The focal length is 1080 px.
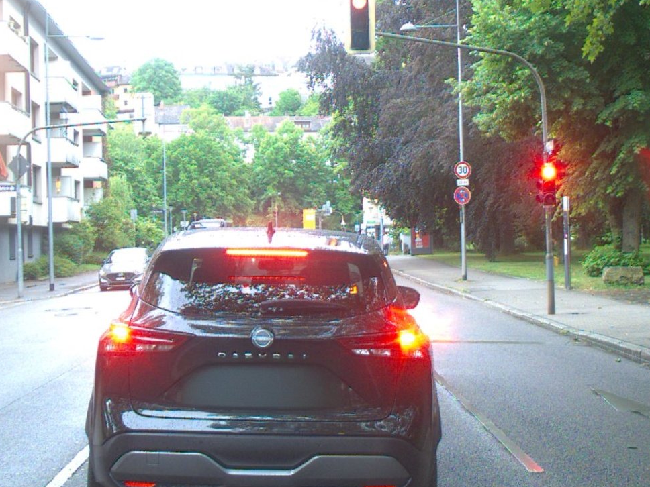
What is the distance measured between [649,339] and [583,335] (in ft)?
8.04

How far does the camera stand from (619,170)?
34.1 metres

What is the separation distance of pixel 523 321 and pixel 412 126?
37.2 m

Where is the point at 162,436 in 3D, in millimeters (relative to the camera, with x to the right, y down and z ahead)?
(-767, 869, 5112)

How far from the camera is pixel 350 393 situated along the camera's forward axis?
5.10 metres

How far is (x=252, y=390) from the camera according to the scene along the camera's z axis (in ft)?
16.7

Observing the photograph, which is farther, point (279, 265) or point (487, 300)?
point (487, 300)

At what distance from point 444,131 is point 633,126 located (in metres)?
11.7

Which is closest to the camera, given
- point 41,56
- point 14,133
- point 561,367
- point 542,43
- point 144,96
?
point 561,367

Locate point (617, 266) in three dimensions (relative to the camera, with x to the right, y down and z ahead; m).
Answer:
(8.10, 0.61, 30.11)

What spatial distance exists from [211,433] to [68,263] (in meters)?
47.9

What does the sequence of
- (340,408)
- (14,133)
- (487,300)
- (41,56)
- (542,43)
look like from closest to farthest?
(340,408) → (487,300) → (542,43) → (14,133) → (41,56)

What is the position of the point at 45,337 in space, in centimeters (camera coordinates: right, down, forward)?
(-485, 156, 1879)

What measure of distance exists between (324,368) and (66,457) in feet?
11.1

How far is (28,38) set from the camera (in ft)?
139

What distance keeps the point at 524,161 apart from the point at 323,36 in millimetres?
16610

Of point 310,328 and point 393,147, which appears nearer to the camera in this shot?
point 310,328

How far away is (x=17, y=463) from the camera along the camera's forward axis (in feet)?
25.1

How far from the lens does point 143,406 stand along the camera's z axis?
5.15m

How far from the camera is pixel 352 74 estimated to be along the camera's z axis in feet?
205

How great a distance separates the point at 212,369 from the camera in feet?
16.9

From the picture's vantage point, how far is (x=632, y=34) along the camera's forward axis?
32.5 m

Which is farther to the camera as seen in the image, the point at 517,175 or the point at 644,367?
the point at 517,175
